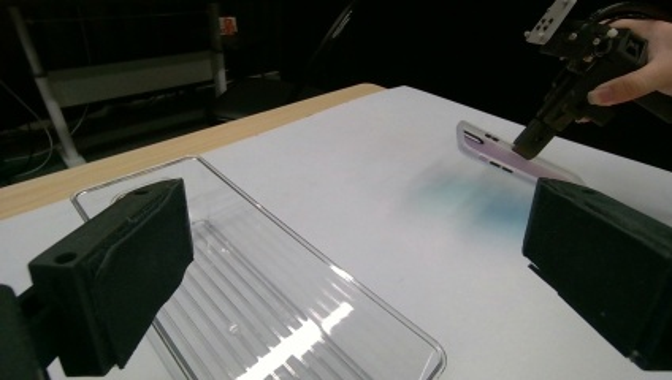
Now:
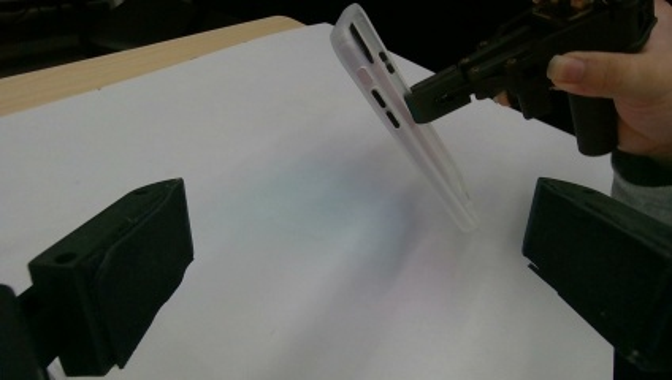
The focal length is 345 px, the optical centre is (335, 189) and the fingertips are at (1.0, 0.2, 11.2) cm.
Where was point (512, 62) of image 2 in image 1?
[565, 105]
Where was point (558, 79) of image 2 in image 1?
[599, 102]
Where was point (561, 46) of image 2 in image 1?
[590, 85]
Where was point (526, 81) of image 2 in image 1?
[582, 111]
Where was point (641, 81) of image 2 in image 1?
[651, 81]
